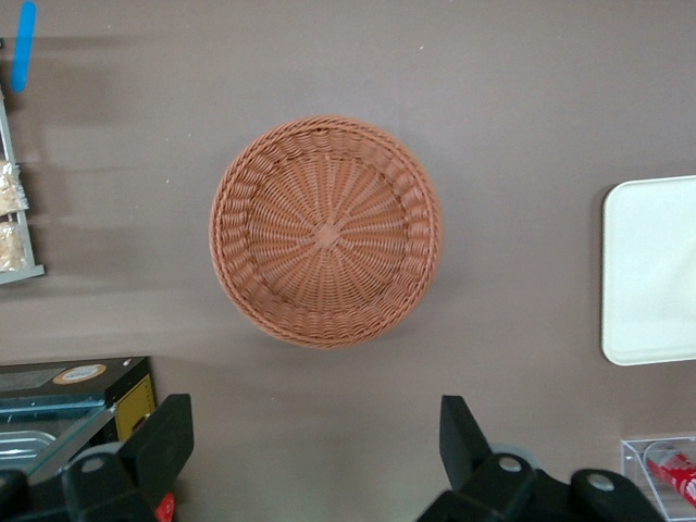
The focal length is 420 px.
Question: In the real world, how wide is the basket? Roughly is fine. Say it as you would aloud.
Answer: Two hundred eighty-eight millimetres.

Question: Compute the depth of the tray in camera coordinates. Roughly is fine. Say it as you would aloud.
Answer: Five hundred ninety-six millimetres.

